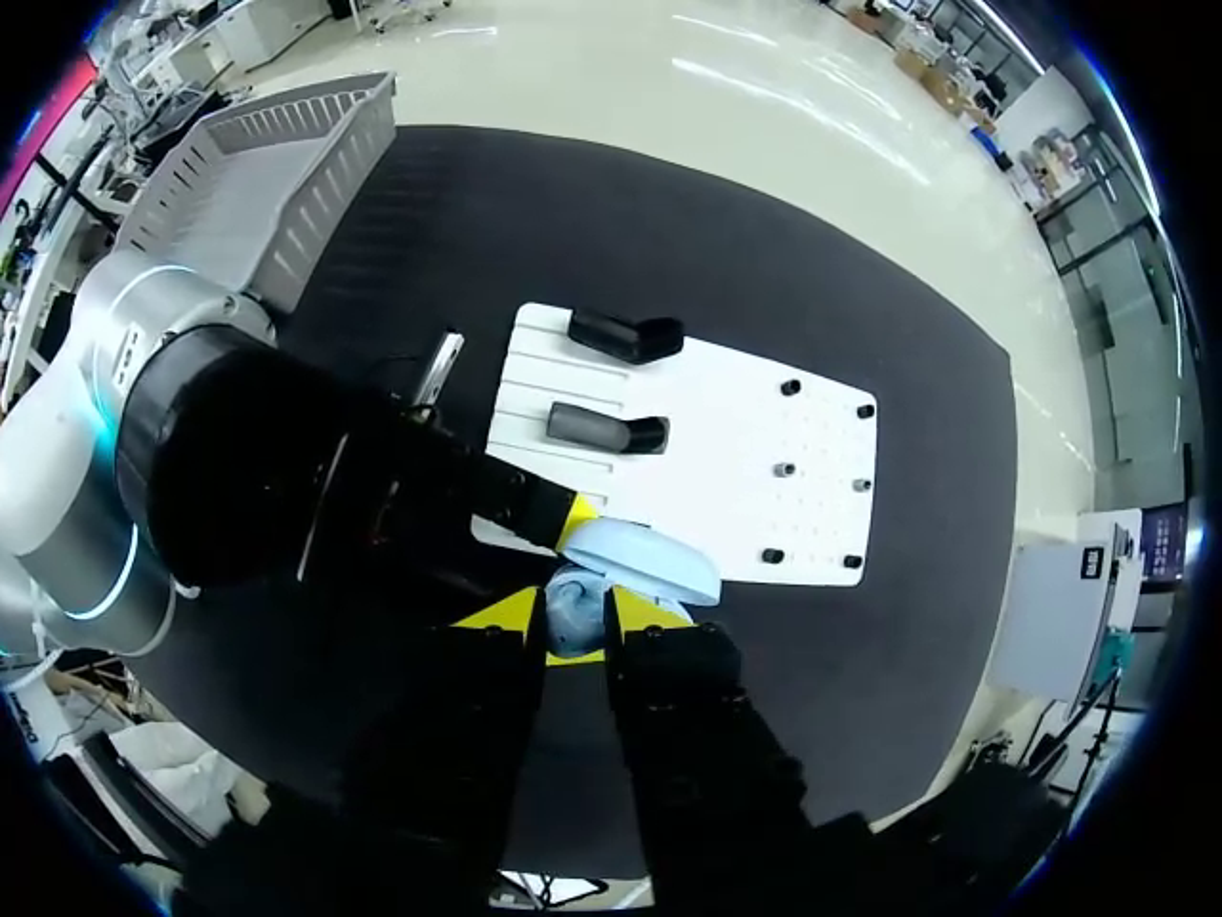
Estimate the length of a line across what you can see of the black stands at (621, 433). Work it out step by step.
Physical size ≈ 6.7 cm
Edges: (546, 422), (667, 440)
Size in pixels = √((667 − 546)² + (440 − 422)²) = 122 px
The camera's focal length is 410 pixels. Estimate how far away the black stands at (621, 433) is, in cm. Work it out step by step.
Depth = focal length × physical size / size in pixels = 410 × 6.7 / 122 = 22.5 cm
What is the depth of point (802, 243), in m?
0.30
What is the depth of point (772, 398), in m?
0.27
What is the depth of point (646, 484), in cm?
25.0
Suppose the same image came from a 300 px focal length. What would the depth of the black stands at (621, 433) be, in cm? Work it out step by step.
Depth = focal length × physical size / size in pixels = 300 × 6.7 / 122 = 16.5 cm
